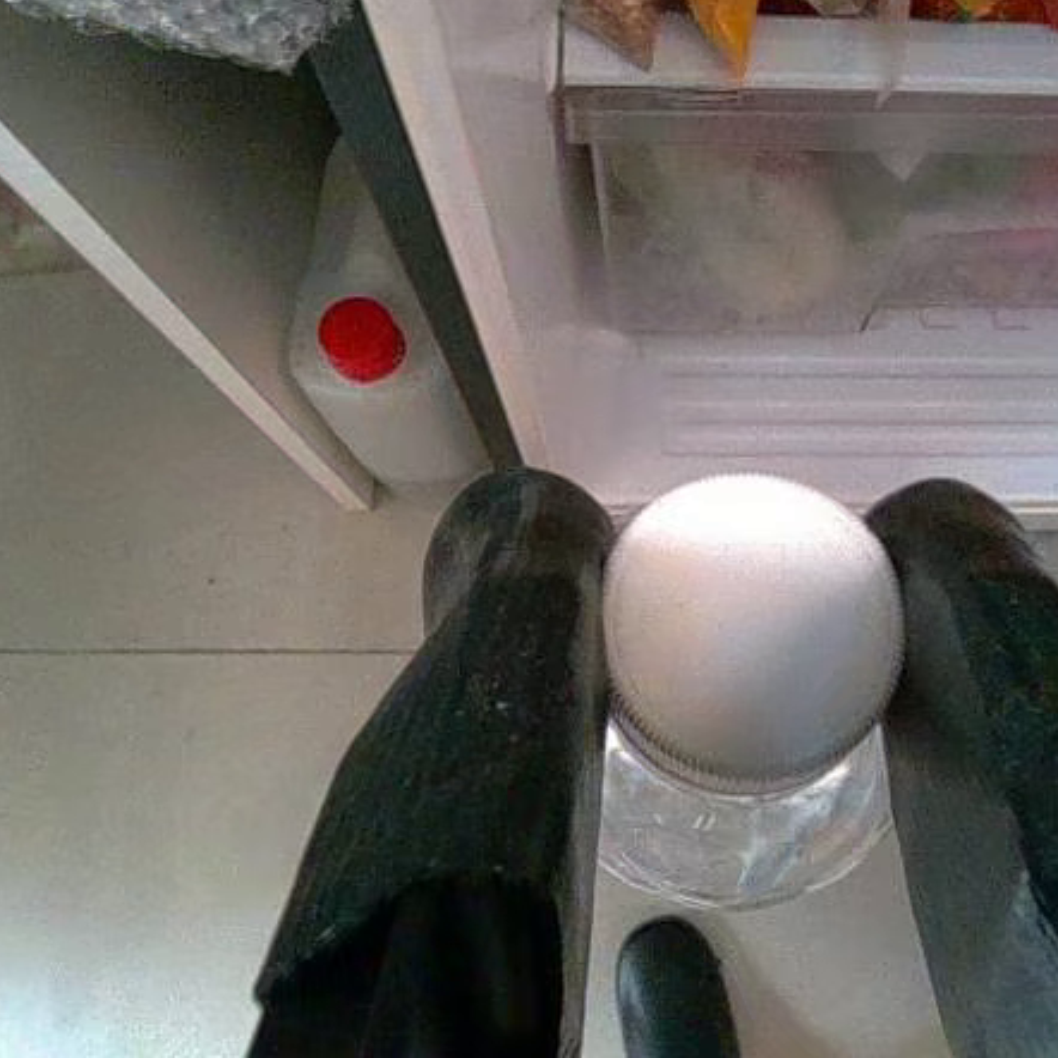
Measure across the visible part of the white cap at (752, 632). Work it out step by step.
Actual size ≈ 2.8 cm
Edges: (752, 477), (752, 791)
Size in pixels = 791 − 477 = 314 px
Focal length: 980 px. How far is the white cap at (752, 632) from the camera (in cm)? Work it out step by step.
Distance = focal length × actual size / size in pixels = 980 × 2.8 / 314 = 8.7 cm
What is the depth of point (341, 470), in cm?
70.6
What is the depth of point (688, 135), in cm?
50.9
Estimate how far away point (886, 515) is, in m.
0.094
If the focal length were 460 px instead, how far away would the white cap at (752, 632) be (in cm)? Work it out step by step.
Distance = focal length × actual size / size in pixels = 460 × 2.8 / 314 = 4.1 cm
